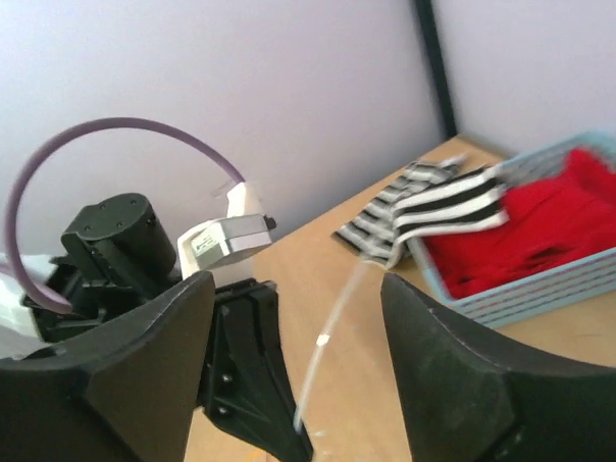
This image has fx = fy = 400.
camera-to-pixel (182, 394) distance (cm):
12
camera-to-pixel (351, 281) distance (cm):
64
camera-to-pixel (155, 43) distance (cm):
64
